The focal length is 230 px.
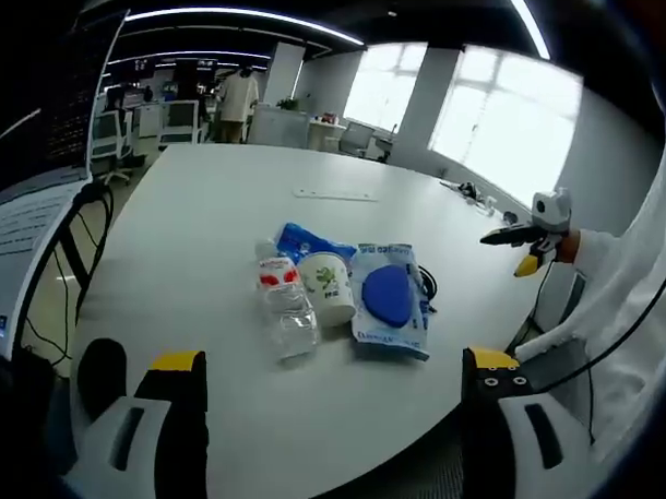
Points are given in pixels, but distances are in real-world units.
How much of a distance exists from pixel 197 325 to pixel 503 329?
1.787ft

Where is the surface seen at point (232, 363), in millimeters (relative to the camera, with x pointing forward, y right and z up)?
(210, -109, -122)

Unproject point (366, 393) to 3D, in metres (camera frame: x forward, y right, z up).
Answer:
(0.221, 0.037, -0.162)

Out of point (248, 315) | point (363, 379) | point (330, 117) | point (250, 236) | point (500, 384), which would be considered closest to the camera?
point (500, 384)

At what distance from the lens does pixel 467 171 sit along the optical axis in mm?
2259

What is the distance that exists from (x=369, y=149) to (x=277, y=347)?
3.458m

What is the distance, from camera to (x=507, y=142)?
1792mm

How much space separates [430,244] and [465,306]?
228 millimetres

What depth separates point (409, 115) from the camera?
281.9cm

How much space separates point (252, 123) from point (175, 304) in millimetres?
1616

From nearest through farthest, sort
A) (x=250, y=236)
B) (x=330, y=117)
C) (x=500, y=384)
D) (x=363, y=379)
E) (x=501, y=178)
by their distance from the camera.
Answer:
(x=500, y=384), (x=363, y=379), (x=250, y=236), (x=501, y=178), (x=330, y=117)

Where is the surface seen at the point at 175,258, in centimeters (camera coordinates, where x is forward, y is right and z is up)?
(30.2, -24.9, -1.3)

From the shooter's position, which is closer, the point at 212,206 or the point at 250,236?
the point at 250,236

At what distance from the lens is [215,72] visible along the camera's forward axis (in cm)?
216.5

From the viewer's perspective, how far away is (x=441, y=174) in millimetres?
2571

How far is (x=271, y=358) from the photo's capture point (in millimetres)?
230

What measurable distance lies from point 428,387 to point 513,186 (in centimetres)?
255.7

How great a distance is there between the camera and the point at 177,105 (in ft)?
5.211

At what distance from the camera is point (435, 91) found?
2.383 meters

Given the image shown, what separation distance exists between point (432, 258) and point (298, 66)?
20.174ft

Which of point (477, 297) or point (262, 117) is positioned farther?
point (262, 117)

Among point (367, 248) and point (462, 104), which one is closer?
point (367, 248)

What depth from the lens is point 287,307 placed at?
0.244 m
